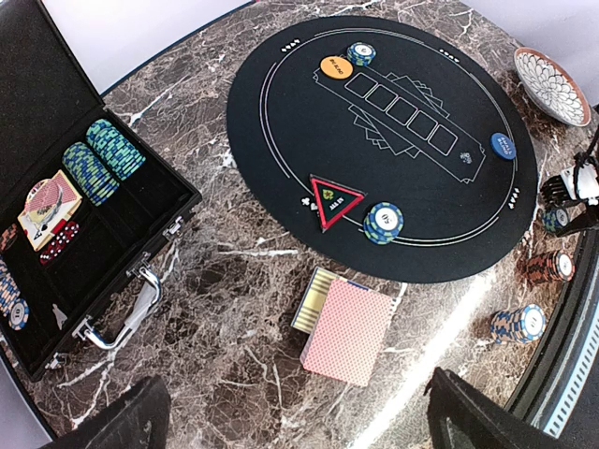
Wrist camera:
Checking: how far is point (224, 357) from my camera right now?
Around 30.2 centimeters.
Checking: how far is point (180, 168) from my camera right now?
Around 37.3 centimeters.
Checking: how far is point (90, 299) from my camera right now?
Around 27.8 centimeters.
